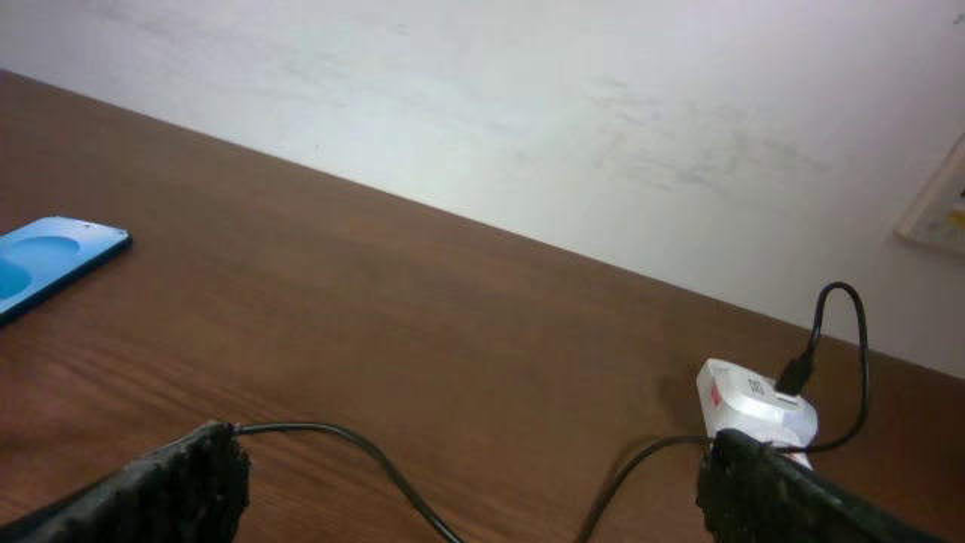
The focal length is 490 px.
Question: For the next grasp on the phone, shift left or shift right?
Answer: To bring the tool in line with the phone, nudge it left.

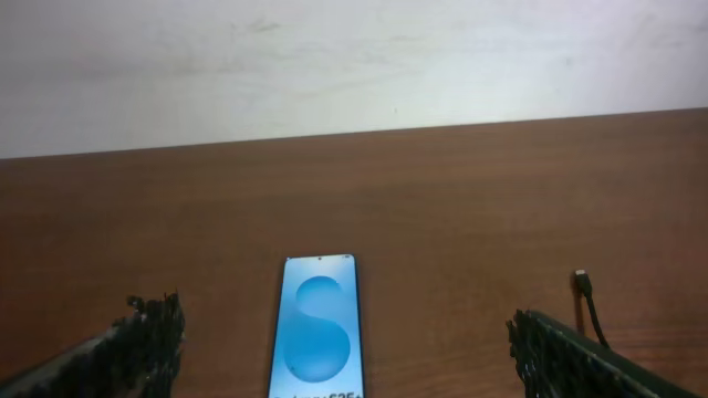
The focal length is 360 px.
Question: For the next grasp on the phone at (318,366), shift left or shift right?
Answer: To bring the tool in line with the phone, nudge it left.

